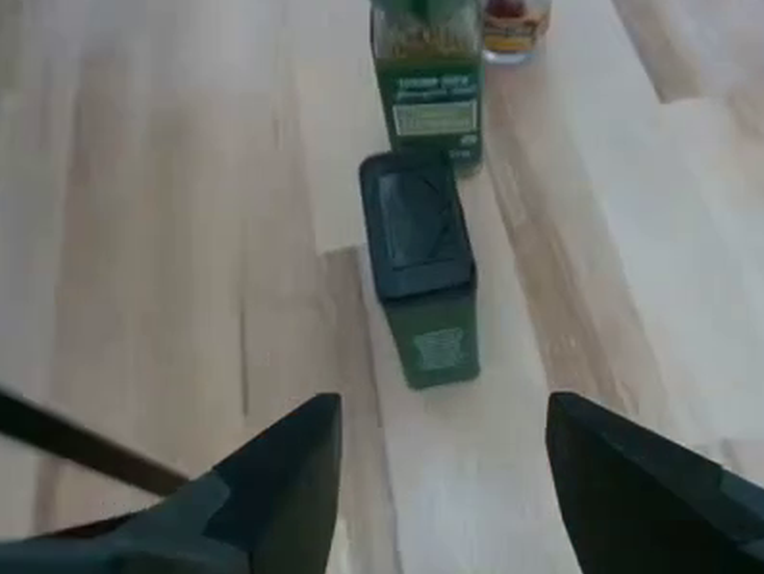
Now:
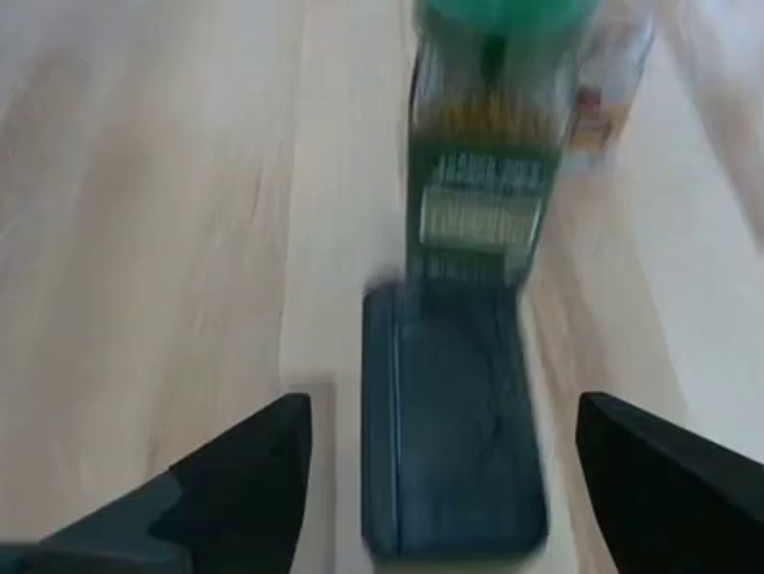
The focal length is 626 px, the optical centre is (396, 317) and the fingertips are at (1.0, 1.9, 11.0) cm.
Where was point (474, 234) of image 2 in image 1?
[434, 128]
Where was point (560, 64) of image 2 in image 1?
[465, 2]
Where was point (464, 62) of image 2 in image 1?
[401, 10]
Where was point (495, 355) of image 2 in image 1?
[439, 185]
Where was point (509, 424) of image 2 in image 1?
[452, 226]
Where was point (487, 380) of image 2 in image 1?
[437, 201]
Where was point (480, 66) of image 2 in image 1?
[412, 10]
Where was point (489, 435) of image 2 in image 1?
[439, 232]
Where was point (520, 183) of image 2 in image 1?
[457, 88]
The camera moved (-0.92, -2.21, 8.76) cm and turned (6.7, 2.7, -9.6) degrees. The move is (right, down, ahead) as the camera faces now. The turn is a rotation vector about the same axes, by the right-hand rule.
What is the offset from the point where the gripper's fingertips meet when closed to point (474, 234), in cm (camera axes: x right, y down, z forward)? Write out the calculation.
Same point in image 1: (434, 128)
Lens distortion: small
Corrected for the turn = (434, 128) rotated by (-6.7, -2.7, 9.6) degrees = (428, 212)
Disparity in x = 428 − 474 = -46 px
Pixels from centre = 428 − 396 = 32 px
Depth = (focal length × move right − pixels from centre × move ahead) / disparity = (626 × (-0.92) − 32 × 8.76) / (-46) = (-575.92 − 280.32) / (-46) = -856.24 / (-46) = 18.6 cm
Right of the camera = (x − centre x) × depth / focal length = (474 − 396) × 18.6 / 626 = 2.3 cm
Down from the camera = (y − centre y) × depth / focal length = (234 − 317) × 18.6 / 626 = -2.5 cm
From the fingertips = (right, down, depth) − fingertips = (2.3, -2.5, 18.6) − (1.0, 1.9, 11.0) = (1.3, -4.4, 7.6) cm
Is that point where the fingertips would close? no
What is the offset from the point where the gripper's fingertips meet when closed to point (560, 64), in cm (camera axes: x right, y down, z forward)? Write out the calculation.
Same point in image 1: (465, 2)
Lens distortion: small
Corrected for the turn = (465, 2) rotated by (-6.7, -2.7, 9.6) degrees = (476, 103)
Disparity in x = 476 − 560 = -84 px
Pixels from centre = 476 − 396 = 80 px
Depth = (focal length × move right − pixels from centre × move ahead) / disparity = (626 × (-0.92) − 80 × 8.76) / (-84) = (-575.92 − 700.8) / (-84) = -1276.72 / (-84) = 15.2 cm
Right of the camera = (x − centre x) × depth / focal length = (560 − 396) × 15.2 / 626 = 4.0 cm
Down from the camera = (y − centre y) × depth / focal length = (64 − 317) × 15.2 / 626 = -6.1 cm
From the fingertips = (right, down, depth) − fingertips = (4.0, -6.1, 15.2) − (1.0, 1.9, 11.0) = (3.0, -8.0, 4.2) cm
Is that point where the fingertips would close? no
